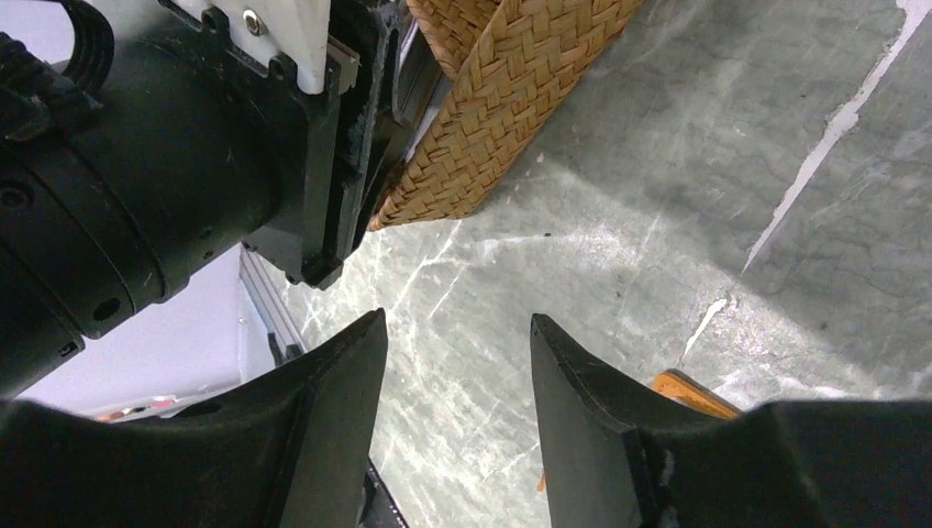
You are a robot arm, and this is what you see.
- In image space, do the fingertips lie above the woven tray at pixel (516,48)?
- no
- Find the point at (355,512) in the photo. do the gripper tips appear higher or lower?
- higher
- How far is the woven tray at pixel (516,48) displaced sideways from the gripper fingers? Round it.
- 2 centimeters to the right
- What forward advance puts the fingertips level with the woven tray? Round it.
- 8 centimeters
